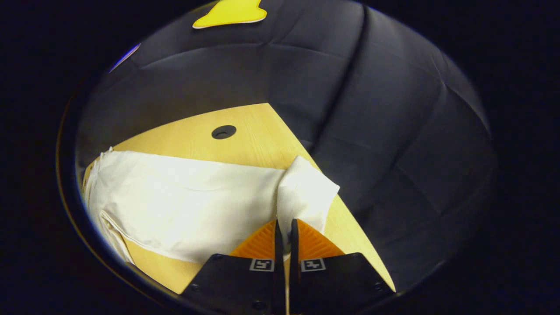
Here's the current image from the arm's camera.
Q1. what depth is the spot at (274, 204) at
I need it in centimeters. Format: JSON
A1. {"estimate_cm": 17.5}

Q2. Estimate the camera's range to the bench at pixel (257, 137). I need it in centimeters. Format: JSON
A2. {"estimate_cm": 29.0}

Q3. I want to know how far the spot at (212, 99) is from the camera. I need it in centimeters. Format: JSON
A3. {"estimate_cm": 34.0}

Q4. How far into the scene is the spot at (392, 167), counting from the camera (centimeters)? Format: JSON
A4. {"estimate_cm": 38.1}

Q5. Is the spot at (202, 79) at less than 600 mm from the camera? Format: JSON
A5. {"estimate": true}

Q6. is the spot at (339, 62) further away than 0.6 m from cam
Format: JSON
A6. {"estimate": false}

